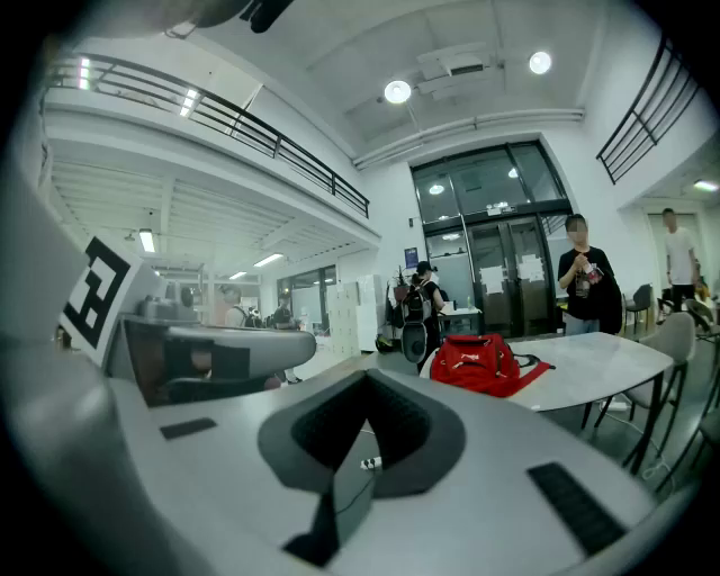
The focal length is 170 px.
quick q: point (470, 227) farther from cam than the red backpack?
Yep.
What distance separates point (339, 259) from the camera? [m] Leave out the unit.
4.31
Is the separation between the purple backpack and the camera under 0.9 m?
Not visible.
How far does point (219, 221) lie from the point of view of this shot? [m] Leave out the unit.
2.12
